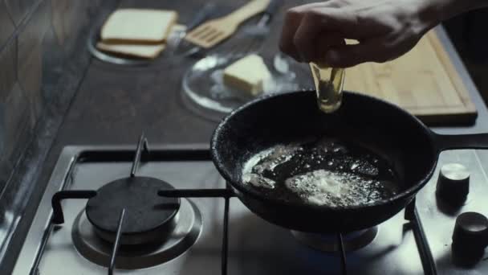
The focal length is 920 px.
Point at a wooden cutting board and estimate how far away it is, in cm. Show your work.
Position in the image: (418, 84)
Edge pixels: (347, 69), (473, 103)
Apparent size = √((473 - 347)² + (103 - 69)²) = 131 px
Physical size ≈ 16.6 cm
Distance = focal length × physical size / apparent size = 920 × 16.6 / 131 = 116.6 cm
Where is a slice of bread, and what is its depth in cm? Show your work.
Position in the image: (138, 26)
Edge pixels: (101, 30), (176, 21)
Apparent size = √((176 - 101)² + (30 - 21)²) = 76 px
Physical size ≈ 10.8 cm
Distance = focal length × physical size / apparent size = 920 × 10.8 / 76 = 130.7 cm
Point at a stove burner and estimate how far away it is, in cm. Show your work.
Position in the image: (139, 252)
Edge pixels: (76, 248), (198, 234)
Apparent size = √((198 - 76)² + (248 - 234)²) = 123 px
Physical size ≈ 12.6 cm
Distance = focal length × physical size / apparent size = 920 × 12.6 / 123 = 94.2 cm
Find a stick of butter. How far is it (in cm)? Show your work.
Position in the image: (247, 74)
Edge pixels: (223, 77), (269, 71)
Apparent size = √((269 - 223)² + (77 - 71)²) = 46 px
Physical size ≈ 5.9 cm
Distance = focal length × physical size / apparent size = 920 × 5.9 / 46 = 118.0 cm
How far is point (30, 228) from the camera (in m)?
0.960
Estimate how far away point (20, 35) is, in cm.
104.1
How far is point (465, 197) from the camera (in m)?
0.984
